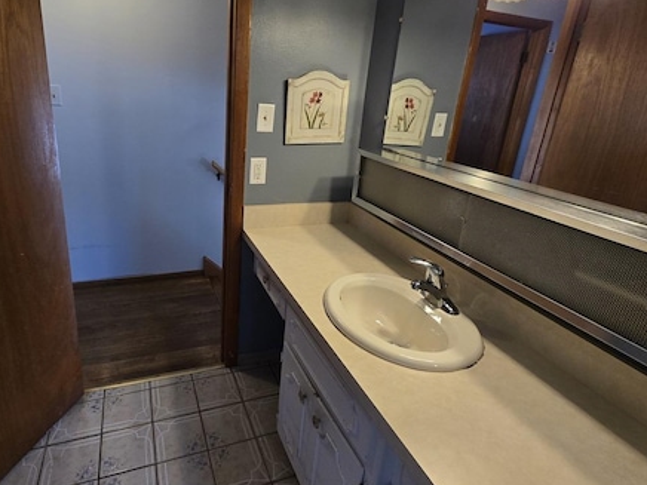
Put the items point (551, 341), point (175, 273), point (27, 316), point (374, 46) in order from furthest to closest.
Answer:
point (175, 273) → point (374, 46) → point (27, 316) → point (551, 341)

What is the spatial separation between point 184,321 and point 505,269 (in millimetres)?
1804

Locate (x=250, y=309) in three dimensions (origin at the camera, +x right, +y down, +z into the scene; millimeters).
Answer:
(-370, 312, 1867)

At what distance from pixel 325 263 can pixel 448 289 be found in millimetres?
405

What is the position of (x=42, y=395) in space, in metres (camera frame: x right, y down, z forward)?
(-1.07, 0.57, 1.40)

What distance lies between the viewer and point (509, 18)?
1.13m

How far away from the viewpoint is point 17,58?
100 cm

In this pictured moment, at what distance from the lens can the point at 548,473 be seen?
735mm

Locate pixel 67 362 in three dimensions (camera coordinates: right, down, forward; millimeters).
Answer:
(-1054, 485, 1513)

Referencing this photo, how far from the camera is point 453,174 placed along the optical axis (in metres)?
1.27

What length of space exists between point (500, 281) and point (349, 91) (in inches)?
39.2

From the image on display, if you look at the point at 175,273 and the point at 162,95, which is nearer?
the point at 162,95

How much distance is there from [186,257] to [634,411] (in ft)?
7.96

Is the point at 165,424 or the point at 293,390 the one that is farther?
the point at 165,424

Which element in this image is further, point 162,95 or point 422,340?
point 162,95

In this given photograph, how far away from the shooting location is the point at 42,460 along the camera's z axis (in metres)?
1.39

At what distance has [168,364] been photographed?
1.94 metres

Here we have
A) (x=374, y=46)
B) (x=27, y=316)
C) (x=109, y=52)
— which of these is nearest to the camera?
(x=27, y=316)

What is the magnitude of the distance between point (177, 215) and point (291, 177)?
4.05ft

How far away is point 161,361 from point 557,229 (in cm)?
181

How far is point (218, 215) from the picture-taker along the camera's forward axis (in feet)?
8.76

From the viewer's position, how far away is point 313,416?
3.80 ft

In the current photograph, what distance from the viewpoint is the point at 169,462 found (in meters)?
1.47
